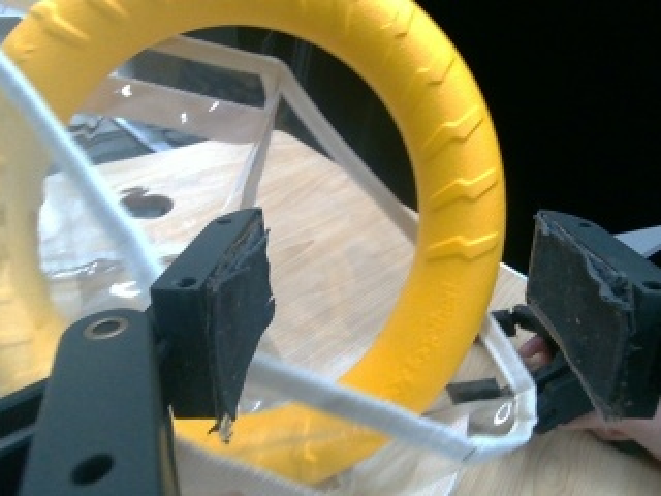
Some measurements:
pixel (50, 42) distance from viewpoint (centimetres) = 16.3
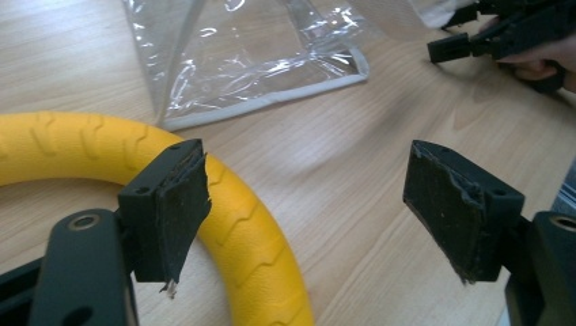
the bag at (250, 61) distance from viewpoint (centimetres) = 28.3
